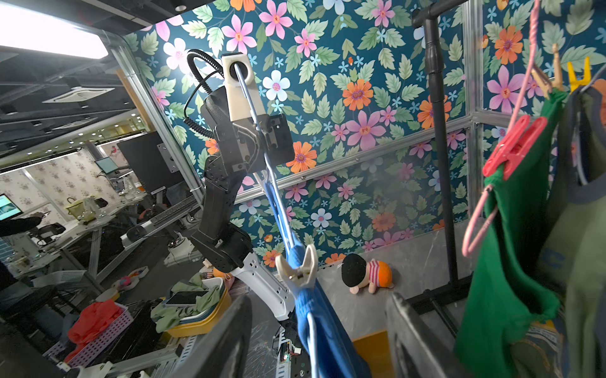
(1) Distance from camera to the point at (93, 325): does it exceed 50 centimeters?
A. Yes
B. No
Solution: A
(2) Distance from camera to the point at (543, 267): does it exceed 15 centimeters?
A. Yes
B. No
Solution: A
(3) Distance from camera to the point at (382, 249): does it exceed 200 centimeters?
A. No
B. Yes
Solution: A
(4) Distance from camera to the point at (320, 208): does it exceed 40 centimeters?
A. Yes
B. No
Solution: A
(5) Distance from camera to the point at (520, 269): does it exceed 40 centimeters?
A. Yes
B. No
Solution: B
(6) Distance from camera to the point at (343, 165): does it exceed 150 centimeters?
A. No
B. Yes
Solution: A
